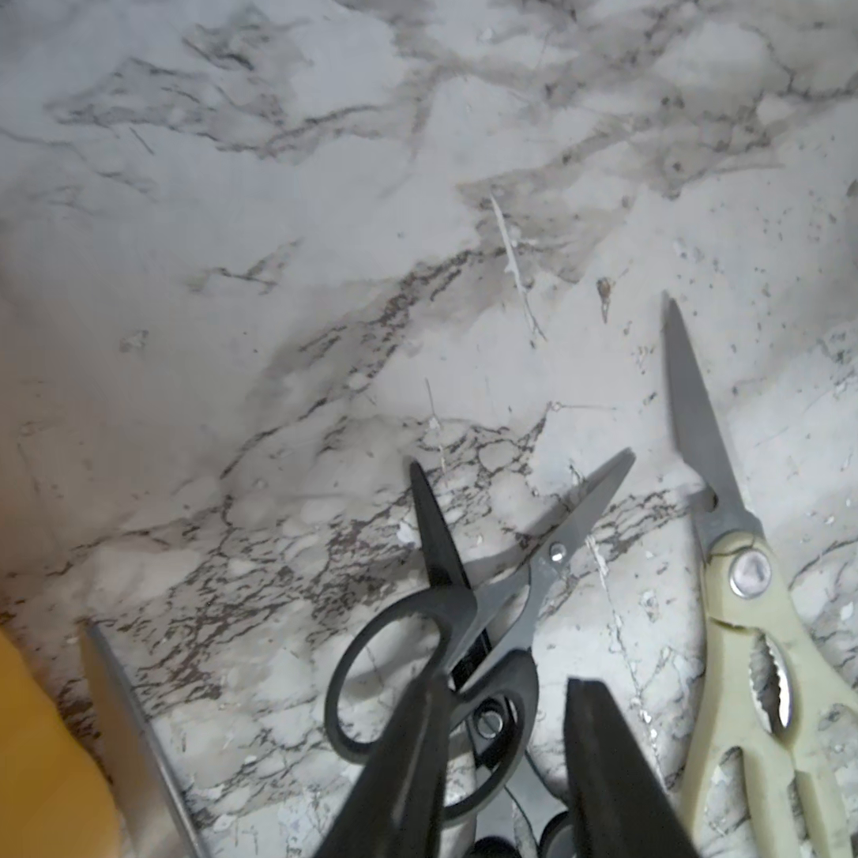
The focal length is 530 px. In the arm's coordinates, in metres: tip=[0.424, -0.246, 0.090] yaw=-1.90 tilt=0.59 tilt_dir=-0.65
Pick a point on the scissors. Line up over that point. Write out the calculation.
Scissors: at (747, 603)
Going straight down, the gripper lands at: (461, 604)
Gap right in the picture: about 0.092 m
Gap up in the picture: about -0.002 m
Picture right, in the arm's axes = (cos(yaw), sin(yaw)) = (cos(-1.90), sin(-1.90)) = (-0.323, -0.946)
Picture up, in the arm's axes = (-sin(yaw), cos(yaw)) = (0.946, -0.323)
Move = gap right * picture right + gap up * picture up = 0.092 * (-0.323, -0.946) + (-0.002) * (0.946, -0.323) = (-0.032, -0.086) m
Target = tip + move = (0.424, -0.246) + (-0.032, -0.086) = (0.392, -0.332) m
Distance to move = sqrt((-0.032)^2 + (-0.086)^2) = 0.092 m
Lined up already (within 0.02 m)? 0.092 >= 0.02, so no
